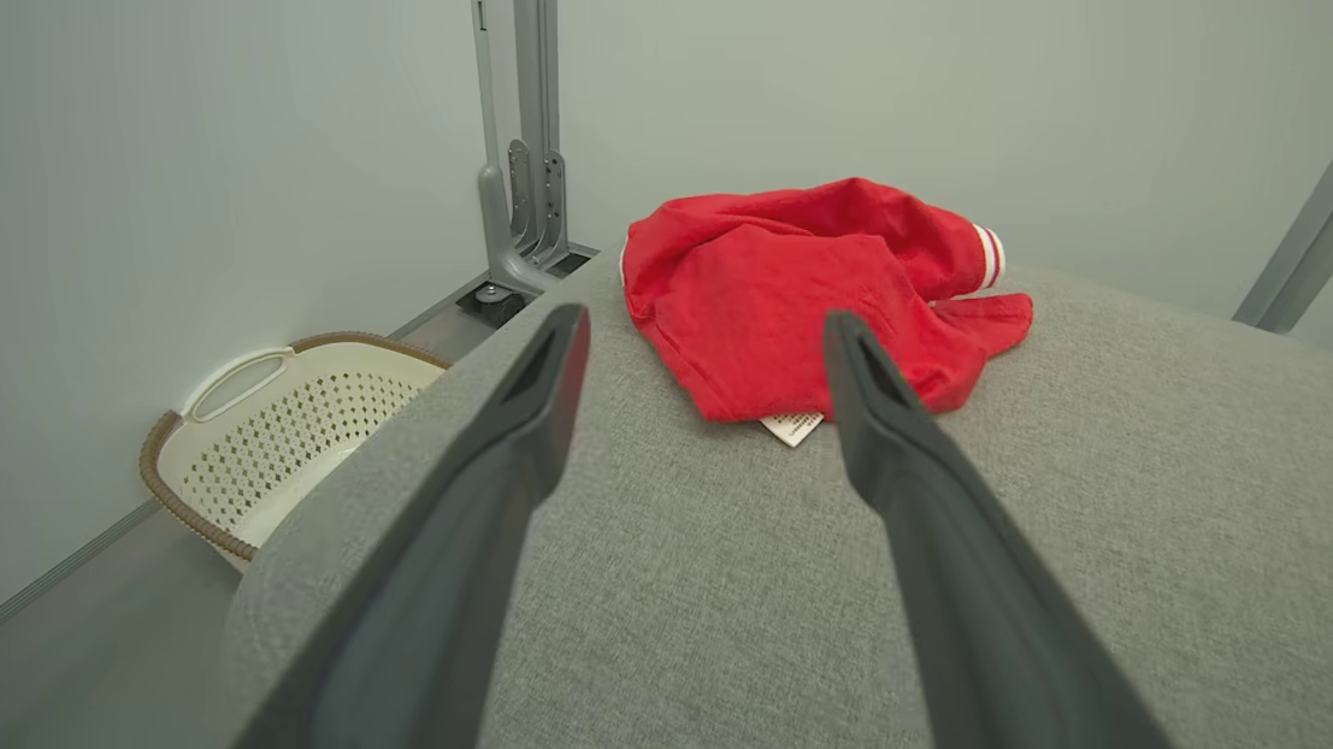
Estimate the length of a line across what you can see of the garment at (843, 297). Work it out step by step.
Actual size ~ 19.1 cm
Endpoints: (628, 309), (977, 290)
Size in pixels = sqrt((977 - 628)**2 + (309 - 290)**2) = 350 px
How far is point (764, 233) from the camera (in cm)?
31.5
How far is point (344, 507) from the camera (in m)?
0.23
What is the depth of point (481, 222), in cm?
80.4
